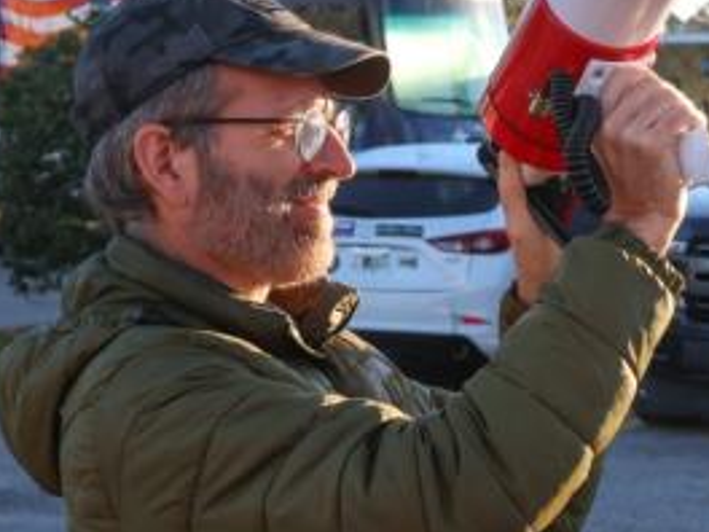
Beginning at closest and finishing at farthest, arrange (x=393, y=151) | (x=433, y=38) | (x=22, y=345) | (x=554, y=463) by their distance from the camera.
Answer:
(x=554, y=463)
(x=22, y=345)
(x=393, y=151)
(x=433, y=38)

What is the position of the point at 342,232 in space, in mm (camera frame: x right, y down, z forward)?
(-71, -198, 13154)

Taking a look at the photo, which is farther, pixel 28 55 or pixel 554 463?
pixel 28 55

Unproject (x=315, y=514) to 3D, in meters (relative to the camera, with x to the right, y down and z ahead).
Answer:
(-0.04, 0.24, 2.13)

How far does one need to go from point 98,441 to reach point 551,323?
1.58ft

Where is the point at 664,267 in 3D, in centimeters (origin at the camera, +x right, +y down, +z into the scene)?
(31, 0, 220)

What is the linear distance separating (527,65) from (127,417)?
2.41 feet

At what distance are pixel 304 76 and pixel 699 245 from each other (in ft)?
29.6

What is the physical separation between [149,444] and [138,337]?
0.16 metres

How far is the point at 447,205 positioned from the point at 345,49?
10420 millimetres

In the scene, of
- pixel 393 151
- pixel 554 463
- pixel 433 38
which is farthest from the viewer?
pixel 433 38

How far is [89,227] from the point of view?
14.6 metres

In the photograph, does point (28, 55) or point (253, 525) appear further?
point (28, 55)

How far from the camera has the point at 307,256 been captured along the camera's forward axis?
244cm

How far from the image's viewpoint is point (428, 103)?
2260cm

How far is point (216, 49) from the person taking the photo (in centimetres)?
241

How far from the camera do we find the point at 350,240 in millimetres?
12898

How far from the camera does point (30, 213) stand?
14604 millimetres

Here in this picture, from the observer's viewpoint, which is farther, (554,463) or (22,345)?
(22,345)

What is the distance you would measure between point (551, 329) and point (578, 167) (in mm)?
203

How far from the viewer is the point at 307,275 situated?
245 cm

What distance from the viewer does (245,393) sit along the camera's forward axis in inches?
87.4

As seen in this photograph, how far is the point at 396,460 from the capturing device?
7.00 feet
